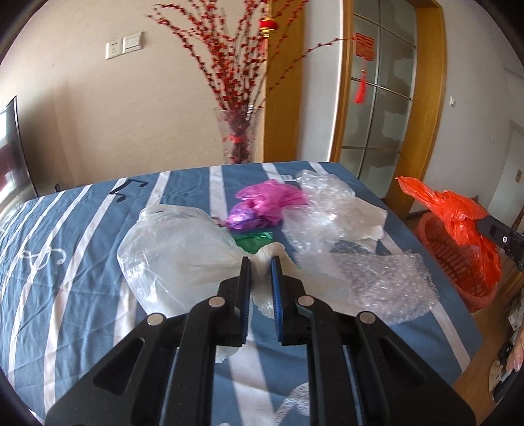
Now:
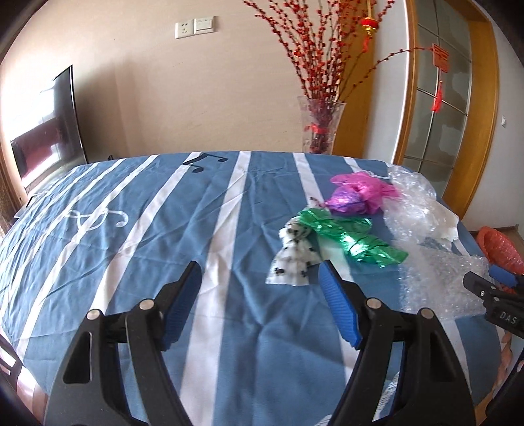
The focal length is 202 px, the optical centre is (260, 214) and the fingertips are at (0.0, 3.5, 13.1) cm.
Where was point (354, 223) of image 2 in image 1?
[253, 239]
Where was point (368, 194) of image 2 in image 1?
[263, 209]
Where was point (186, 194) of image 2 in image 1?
[109, 226]
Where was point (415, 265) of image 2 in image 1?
[319, 277]
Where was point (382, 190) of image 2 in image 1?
[284, 200]
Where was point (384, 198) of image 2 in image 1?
[284, 209]
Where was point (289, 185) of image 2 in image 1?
[197, 205]
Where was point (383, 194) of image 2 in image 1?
[285, 204]
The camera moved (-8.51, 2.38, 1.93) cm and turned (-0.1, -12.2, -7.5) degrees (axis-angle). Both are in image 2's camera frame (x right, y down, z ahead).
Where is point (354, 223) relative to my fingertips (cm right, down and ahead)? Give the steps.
Same point in image 1: (253, 239)
Lens distortion: too large to triangulate
Depth ≈ 25.6 cm
Right of the camera ≈ 13.0 cm
Down from the camera ≈ 1.3 cm
From the fingertips = (right, down, depth) − fingertips = (13.0, 1.3, 25.6) − (0.0, 3.5, 13.1) = (13.0, -2.2, 12.5) cm
Is that point where the fingertips would close? no
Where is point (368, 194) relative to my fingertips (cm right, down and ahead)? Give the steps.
Same point in image 1: (263, 209)
Lens distortion: too large to triangulate
Depth ≈ 24.8 cm
Right of the camera ≈ 14.8 cm
Down from the camera ≈ -2.7 cm
From the fingertips = (right, down, depth) − fingertips = (14.8, -2.7, 24.8) − (0.0, 3.5, 13.1) = (14.8, -6.2, 11.7) cm
Is that point where the fingertips would close? no
